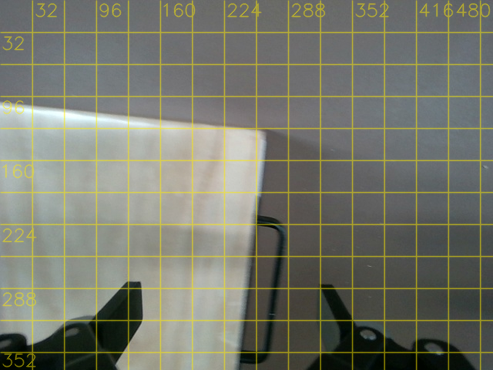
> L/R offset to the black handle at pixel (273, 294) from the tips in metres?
It's 0.049 meters right.
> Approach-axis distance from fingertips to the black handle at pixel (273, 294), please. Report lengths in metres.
Still 0.306 meters.
